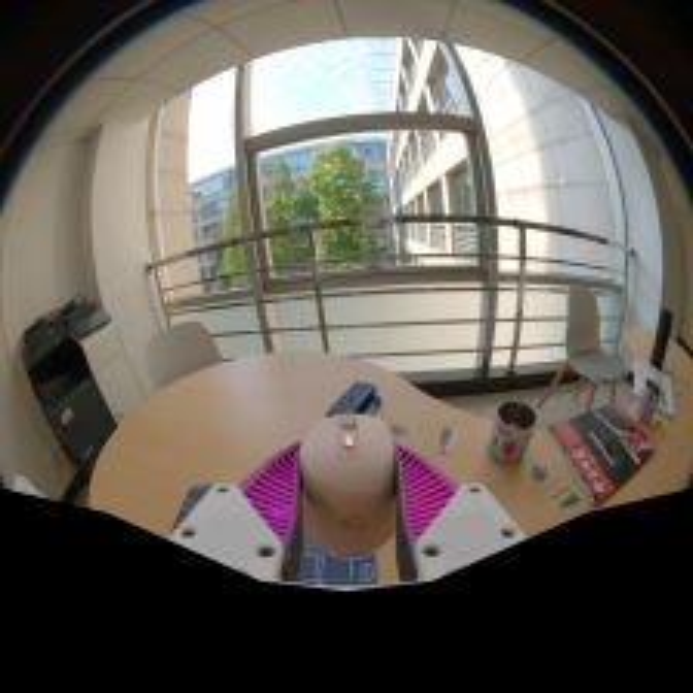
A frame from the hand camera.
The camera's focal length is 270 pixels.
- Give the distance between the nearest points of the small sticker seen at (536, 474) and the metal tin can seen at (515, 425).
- Approx. 1.9 cm.
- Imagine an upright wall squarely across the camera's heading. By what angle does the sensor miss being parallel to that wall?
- Approx. 25°.
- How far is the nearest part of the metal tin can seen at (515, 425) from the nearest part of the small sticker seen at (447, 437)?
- Approx. 6.3 cm.
